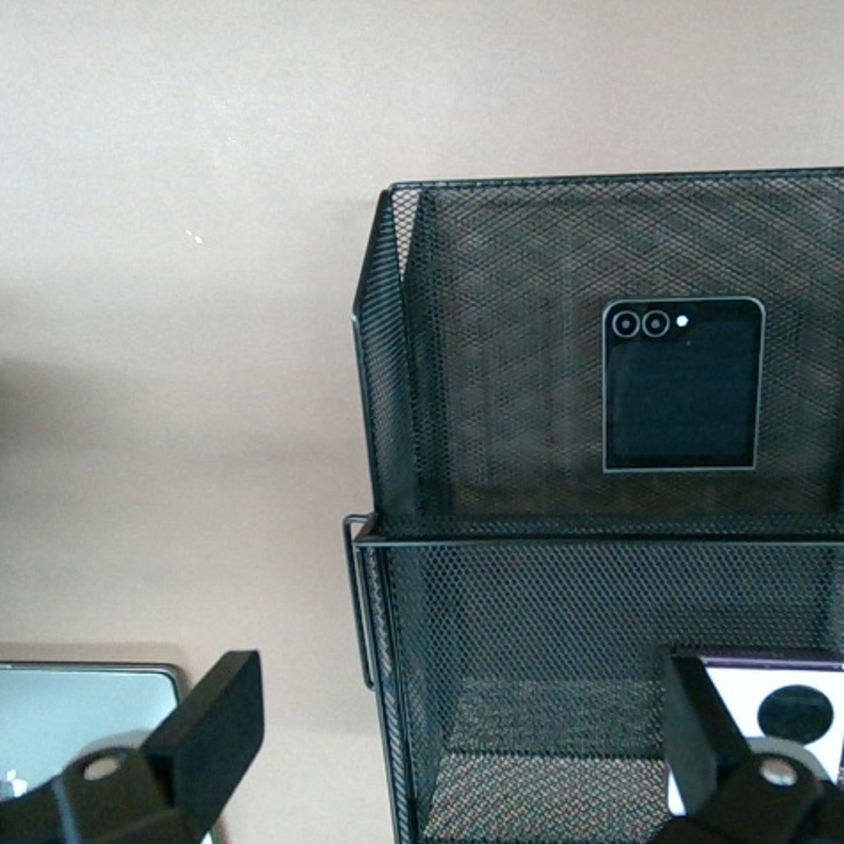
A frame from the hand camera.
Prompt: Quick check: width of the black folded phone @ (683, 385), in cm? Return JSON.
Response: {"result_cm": 7.0}

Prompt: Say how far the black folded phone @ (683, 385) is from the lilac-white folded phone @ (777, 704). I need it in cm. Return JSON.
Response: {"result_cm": 14.3}

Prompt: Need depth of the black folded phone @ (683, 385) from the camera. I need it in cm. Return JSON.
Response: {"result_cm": 31.1}

